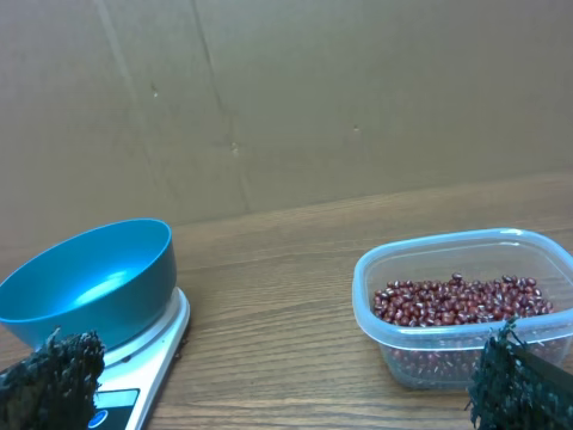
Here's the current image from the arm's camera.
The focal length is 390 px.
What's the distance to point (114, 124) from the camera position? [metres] It's roughly 0.618 m from the lens.
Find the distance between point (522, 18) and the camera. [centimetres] Point (522, 18) sits about 48.4 cm away.
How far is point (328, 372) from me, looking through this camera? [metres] It's 0.324 m away.
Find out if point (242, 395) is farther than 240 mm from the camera yes
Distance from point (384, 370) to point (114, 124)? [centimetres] Approximately 54.0 cm.
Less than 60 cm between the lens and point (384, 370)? yes
